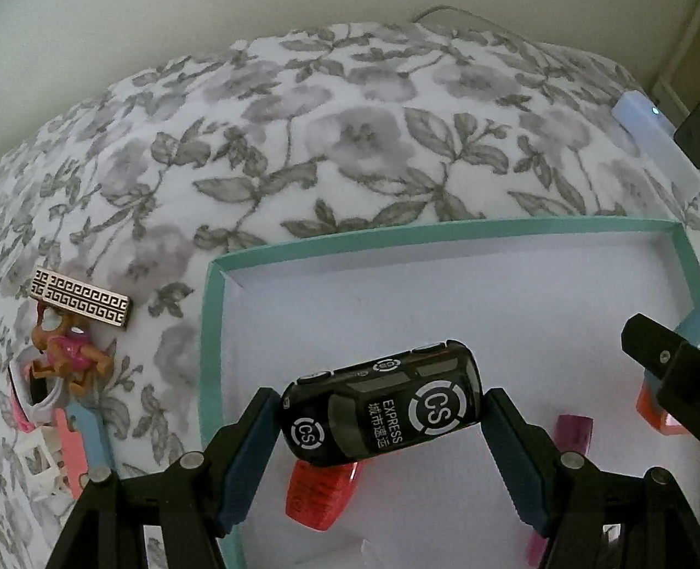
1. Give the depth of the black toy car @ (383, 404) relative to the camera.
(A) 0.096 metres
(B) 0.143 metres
(A) 0.096 metres
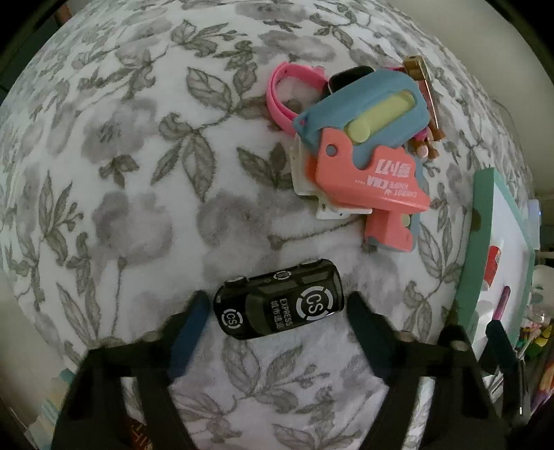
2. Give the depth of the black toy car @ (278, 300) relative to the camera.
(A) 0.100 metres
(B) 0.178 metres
(A) 0.100 metres
